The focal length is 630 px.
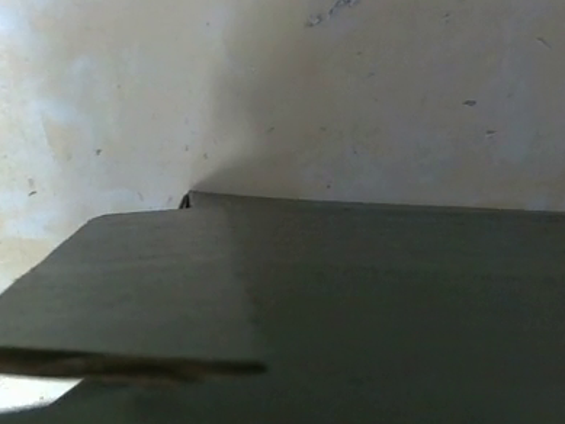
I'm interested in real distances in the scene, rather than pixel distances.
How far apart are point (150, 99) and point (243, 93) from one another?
0.062ft

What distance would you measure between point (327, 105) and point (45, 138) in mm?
59

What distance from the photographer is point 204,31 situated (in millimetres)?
121

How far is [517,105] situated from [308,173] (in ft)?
0.143

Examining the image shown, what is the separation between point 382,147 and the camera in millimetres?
135

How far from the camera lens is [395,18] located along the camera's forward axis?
123 millimetres

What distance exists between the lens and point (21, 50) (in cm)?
11.9

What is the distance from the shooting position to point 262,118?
13.0cm

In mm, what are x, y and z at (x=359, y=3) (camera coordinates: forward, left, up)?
(121, -14, 39)

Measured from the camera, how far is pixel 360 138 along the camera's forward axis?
0.440 feet

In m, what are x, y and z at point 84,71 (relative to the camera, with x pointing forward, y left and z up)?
(0.122, 0.039, 0.028)

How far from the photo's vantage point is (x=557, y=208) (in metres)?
0.146

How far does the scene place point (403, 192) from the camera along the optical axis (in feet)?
0.461

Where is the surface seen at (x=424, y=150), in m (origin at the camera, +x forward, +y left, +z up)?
(0.137, -0.029, 0.013)

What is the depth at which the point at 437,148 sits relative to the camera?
13.7 centimetres

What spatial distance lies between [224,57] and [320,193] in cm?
3.6

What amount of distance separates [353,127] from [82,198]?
0.198ft

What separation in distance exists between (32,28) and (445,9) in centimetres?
7.8
